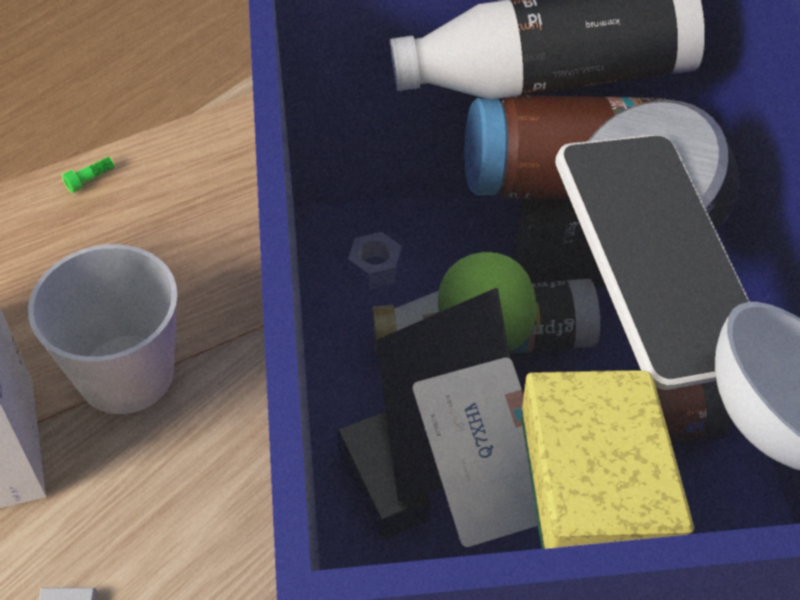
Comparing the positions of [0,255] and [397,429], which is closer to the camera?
[397,429]

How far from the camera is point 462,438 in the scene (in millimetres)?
589

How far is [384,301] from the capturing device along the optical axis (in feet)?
2.529

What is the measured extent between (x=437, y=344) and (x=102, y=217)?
0.978 ft

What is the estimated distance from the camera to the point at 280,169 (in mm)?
544

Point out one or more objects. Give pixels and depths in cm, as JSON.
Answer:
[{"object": "sponge", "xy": [601, 459], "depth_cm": 50.3}, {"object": "bottle", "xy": [552, 46], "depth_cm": 65.8}]

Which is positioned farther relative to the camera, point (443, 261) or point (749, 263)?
point (443, 261)

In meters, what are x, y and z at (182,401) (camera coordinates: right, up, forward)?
(-0.136, -0.063, 0.729)

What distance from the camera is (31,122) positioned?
2.020m

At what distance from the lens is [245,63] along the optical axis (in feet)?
6.944

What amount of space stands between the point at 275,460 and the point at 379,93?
355mm

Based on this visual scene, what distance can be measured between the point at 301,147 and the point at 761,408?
1.277ft

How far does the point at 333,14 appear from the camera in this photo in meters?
0.692

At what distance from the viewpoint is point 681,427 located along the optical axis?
67.9cm

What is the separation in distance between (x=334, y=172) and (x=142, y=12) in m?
1.538

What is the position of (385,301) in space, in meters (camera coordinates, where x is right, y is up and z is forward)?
(-0.010, -0.001, 0.771)

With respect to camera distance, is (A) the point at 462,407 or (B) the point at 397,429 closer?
(A) the point at 462,407

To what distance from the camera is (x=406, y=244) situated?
801 millimetres
